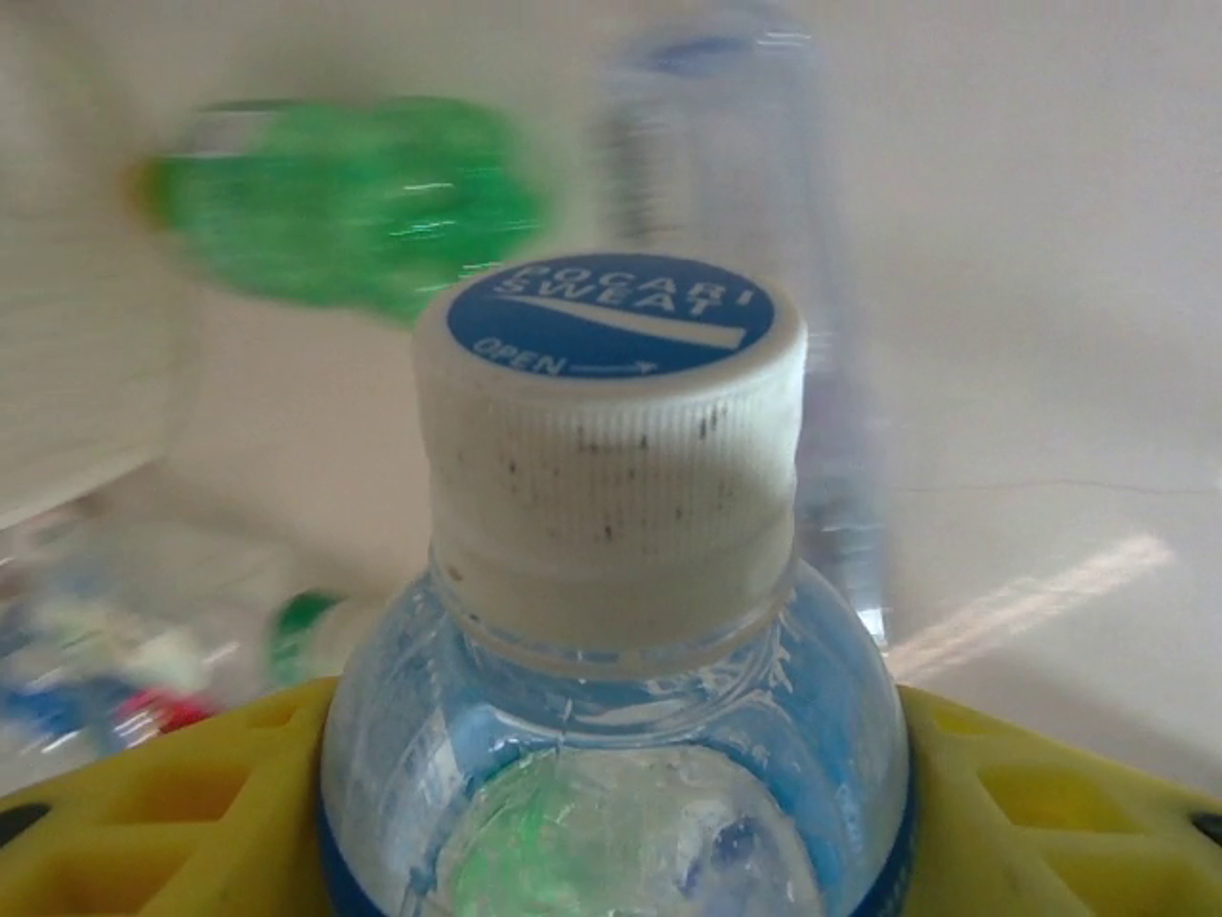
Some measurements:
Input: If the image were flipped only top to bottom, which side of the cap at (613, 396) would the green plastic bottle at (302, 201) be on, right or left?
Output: left
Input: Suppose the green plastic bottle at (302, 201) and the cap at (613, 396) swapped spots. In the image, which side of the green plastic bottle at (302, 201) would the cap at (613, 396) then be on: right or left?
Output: left
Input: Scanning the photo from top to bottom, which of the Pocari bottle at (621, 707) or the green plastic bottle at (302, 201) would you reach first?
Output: the green plastic bottle
